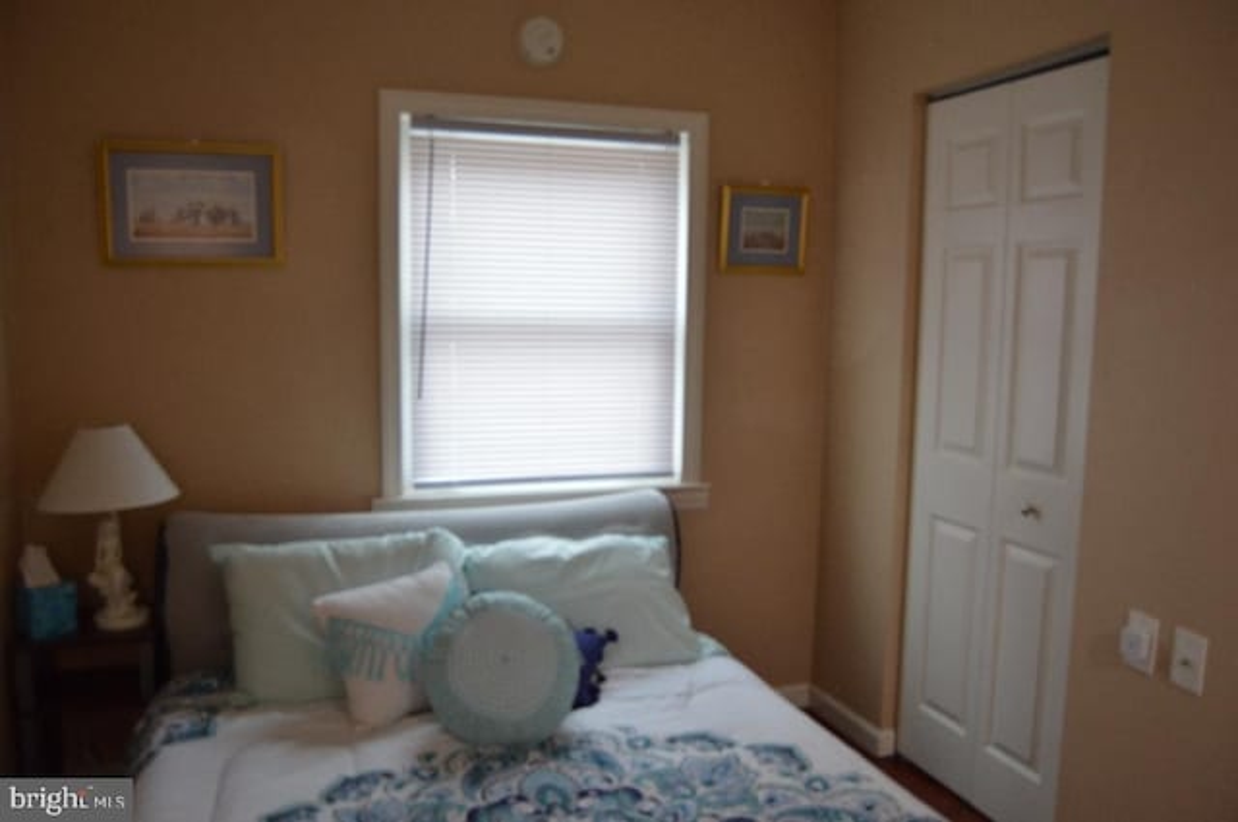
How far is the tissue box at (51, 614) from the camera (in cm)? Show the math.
Opposite edges: (17, 611), (77, 611)
True span ≈ 15.2 cm
Span in pixels = 77 - 17 = 60 px
Focal length ≈ 970 px
Depth = focal length * true span / span in pixels = 970 * 15.2 / 60 = 245.7 cm
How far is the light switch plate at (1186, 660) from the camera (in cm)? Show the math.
Opposite edges: (1192, 630), (1185, 691)
True span ≈ 13.0 cm
Span in pixels = sqrt((1192 - 1185)^2 + (691 - 630)^2) = 61 px
Depth = focal length * true span / span in pixels = 970 * 13.0 / 61 = 206.7 cm
